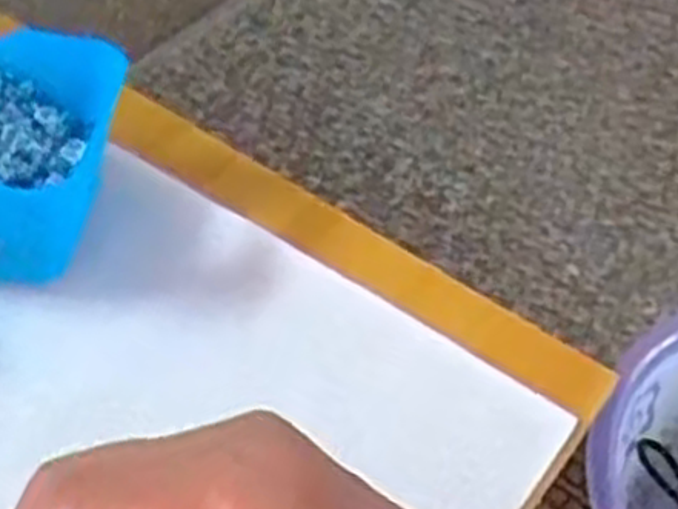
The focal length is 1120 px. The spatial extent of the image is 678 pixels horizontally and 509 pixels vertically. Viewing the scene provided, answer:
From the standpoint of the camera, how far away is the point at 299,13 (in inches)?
57.82

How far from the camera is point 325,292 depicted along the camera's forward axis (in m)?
0.49

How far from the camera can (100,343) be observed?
0.48 meters

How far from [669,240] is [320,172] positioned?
0.40m

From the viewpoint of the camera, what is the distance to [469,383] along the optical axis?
46.4 centimetres

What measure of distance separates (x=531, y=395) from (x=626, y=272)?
2.558ft

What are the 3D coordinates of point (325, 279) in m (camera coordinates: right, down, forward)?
(-0.006, 0.011, 0.489)

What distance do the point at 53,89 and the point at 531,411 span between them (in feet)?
0.83

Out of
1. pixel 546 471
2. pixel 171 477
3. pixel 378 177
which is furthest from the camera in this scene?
pixel 378 177

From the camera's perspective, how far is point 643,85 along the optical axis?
1376mm

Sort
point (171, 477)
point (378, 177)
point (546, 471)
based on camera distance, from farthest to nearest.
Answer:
point (378, 177)
point (546, 471)
point (171, 477)

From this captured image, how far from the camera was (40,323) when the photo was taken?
48.1 cm

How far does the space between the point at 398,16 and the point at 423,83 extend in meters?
0.13

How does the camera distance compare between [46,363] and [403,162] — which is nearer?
[46,363]

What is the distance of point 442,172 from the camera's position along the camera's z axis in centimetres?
128.0

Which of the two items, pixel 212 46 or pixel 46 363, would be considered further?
pixel 212 46

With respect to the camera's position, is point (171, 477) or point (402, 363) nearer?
point (171, 477)

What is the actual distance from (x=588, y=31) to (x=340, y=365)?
104.8cm

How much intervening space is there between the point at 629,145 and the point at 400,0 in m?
0.35

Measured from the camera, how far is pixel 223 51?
1374 mm

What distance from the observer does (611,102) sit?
1364 millimetres

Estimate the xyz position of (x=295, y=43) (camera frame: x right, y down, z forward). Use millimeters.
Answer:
(-55, -272, 1433)

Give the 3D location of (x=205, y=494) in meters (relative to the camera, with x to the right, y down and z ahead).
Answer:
(-0.029, 0.053, 0.246)
